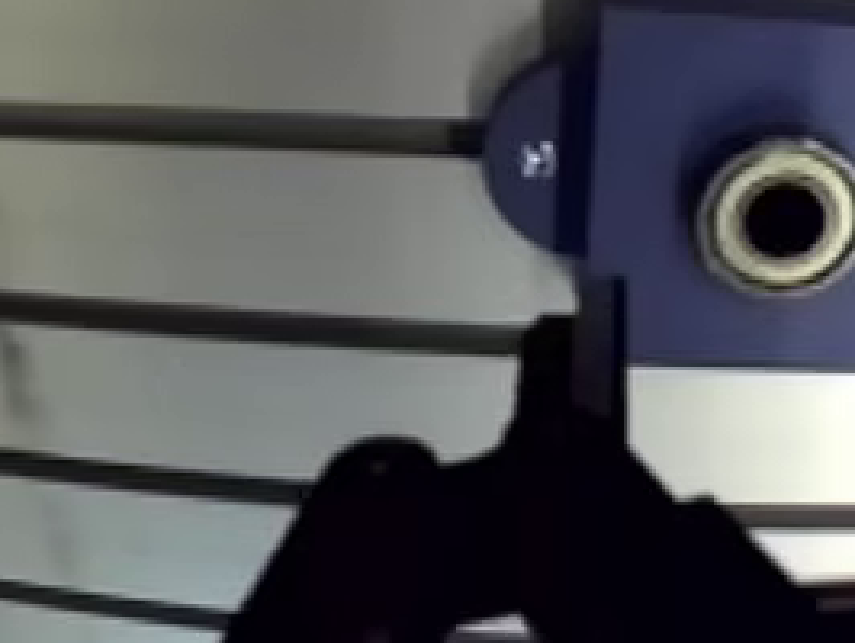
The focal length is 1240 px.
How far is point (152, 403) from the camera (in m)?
0.29
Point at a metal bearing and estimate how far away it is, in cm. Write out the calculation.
Pixel: (785, 204)
Edges: (782, 139), (782, 294)
Span in the image = 294 - 139 = 155 px
True span ≈ 3.1 cm
Depth = focal length * true span / span in the image = 1240 * 3.1 / 155 = 24.8 cm
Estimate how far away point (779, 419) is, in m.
0.30
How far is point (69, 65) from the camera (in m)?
0.26
